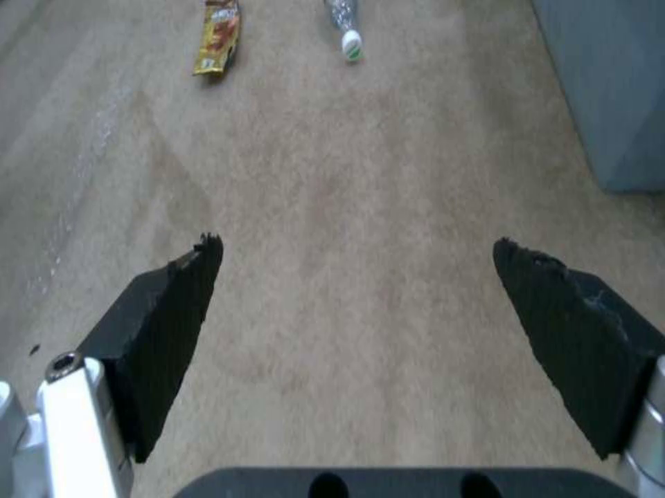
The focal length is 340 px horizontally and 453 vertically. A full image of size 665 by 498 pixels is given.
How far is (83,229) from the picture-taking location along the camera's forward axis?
0.48 meters

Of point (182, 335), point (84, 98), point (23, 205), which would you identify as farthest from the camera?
point (84, 98)

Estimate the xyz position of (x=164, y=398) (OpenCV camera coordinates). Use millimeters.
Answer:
(-41, 27, 82)

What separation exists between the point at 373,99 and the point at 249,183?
21.3 centimetres

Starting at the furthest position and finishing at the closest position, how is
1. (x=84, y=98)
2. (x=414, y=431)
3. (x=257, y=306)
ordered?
1. (x=84, y=98)
2. (x=257, y=306)
3. (x=414, y=431)

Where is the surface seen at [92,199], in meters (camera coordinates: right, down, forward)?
(-0.362, -0.057, 0.502)

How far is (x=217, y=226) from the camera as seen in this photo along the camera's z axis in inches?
17.71

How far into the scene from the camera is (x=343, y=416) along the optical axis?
325 mm

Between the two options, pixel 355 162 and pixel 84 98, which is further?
pixel 84 98

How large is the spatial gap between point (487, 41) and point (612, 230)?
0.30m

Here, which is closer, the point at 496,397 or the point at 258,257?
the point at 496,397

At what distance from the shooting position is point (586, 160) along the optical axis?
421 millimetres

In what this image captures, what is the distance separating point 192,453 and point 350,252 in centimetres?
22.9

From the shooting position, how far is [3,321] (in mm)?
422

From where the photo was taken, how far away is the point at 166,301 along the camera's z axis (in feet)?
0.27

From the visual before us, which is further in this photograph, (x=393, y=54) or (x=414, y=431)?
(x=393, y=54)

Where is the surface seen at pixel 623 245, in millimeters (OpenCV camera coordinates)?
(314, -4, 365)

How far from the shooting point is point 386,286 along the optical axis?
0.38m

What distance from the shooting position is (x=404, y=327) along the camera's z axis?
1.170 feet

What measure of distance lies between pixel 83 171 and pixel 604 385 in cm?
65.9

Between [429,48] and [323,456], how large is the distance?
1.633 ft

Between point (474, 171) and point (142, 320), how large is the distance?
43.4 centimetres

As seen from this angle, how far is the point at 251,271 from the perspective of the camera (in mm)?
411
